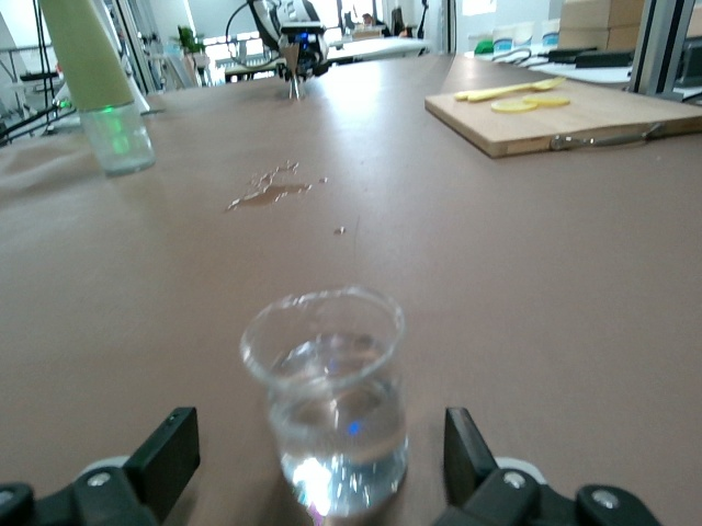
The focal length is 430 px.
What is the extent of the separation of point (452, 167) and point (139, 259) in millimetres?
296

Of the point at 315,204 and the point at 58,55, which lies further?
the point at 58,55

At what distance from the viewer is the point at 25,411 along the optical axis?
0.192m

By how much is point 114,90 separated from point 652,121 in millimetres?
620

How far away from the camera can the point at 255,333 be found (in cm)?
21.7

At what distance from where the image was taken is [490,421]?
158mm

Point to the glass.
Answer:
[329, 407]

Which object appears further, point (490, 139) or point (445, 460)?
point (490, 139)

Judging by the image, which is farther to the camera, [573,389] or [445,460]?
[573,389]

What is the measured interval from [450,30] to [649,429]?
1.730 m

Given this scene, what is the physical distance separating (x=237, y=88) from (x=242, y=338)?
4.556 ft

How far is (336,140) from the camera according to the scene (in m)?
0.584

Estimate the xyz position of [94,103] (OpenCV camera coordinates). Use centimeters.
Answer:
(-32.3, -20.1, 52.4)

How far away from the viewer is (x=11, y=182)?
1.973 ft

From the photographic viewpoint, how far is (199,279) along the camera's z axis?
0.281 metres

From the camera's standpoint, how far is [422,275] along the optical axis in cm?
25.4

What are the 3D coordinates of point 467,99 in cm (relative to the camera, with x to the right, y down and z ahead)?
(17.1, -24.8, 63.3)

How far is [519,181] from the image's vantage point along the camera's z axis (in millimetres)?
369
